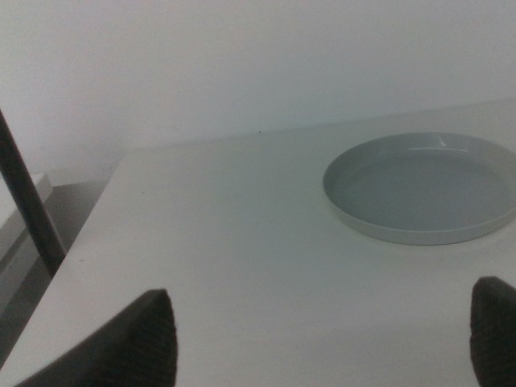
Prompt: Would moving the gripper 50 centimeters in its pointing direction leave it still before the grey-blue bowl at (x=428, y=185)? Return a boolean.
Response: false

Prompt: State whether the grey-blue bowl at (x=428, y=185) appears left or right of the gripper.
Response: right

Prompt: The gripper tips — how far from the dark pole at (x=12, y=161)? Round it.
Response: 37 centimeters

